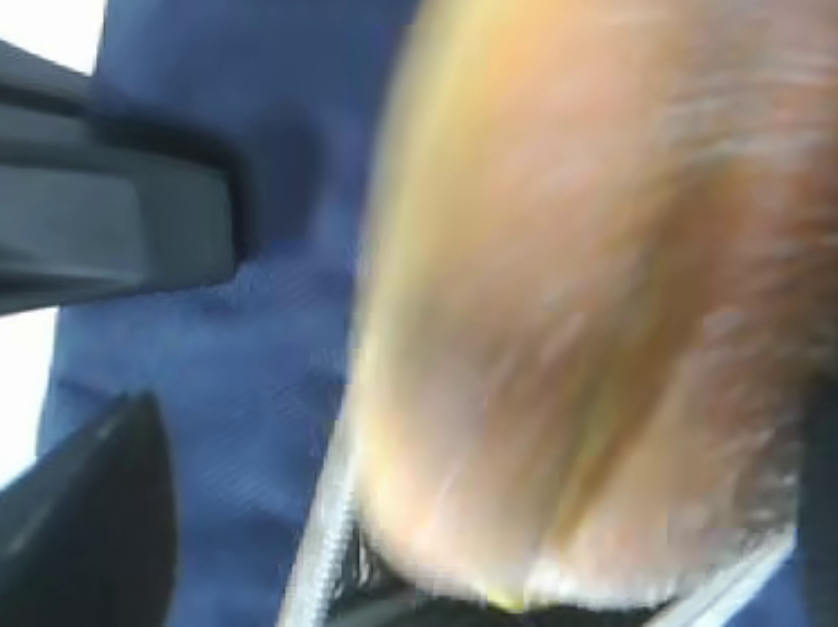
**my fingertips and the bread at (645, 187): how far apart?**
3.7 centimetres

